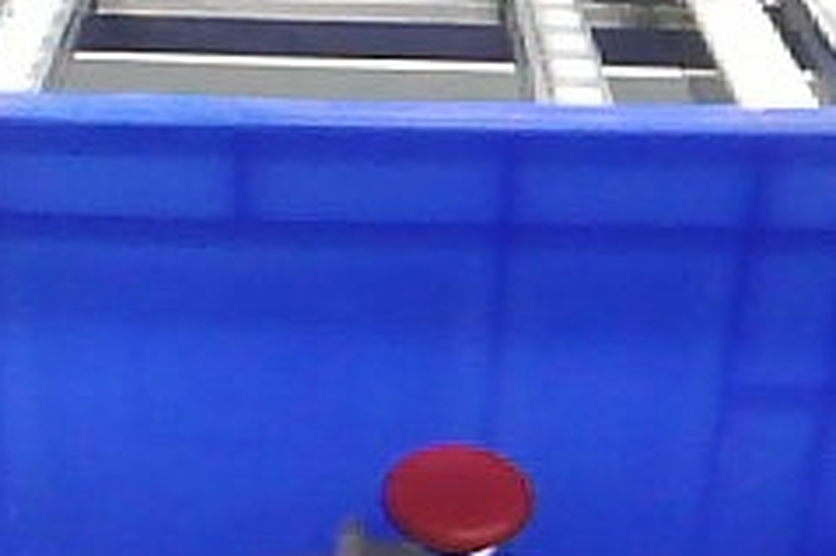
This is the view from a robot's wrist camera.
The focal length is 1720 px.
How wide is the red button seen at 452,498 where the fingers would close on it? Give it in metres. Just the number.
0.037
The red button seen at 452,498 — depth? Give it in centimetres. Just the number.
43.6
